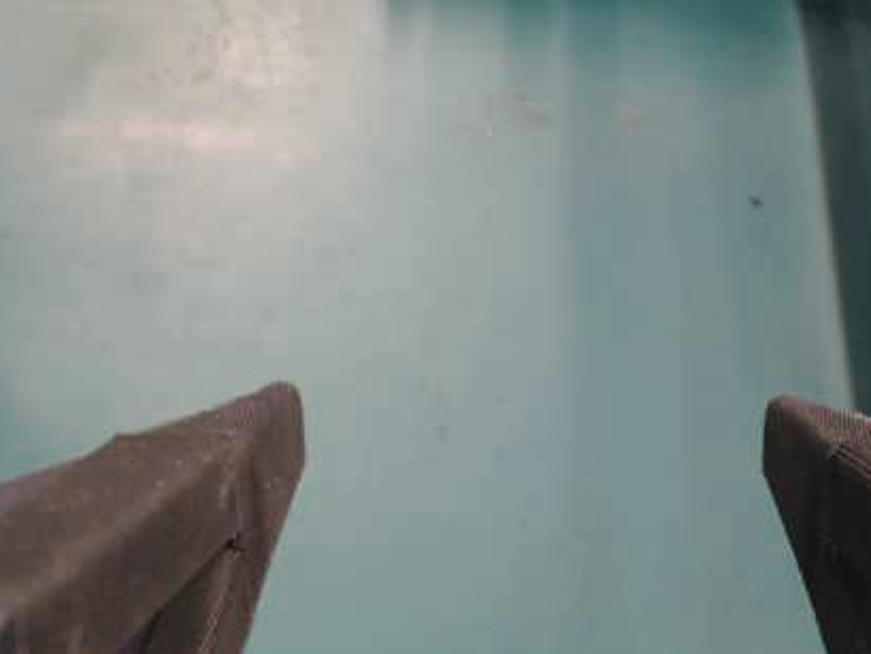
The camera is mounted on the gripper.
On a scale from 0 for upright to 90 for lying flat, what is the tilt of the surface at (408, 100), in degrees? 90°
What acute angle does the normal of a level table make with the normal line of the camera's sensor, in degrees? 40°
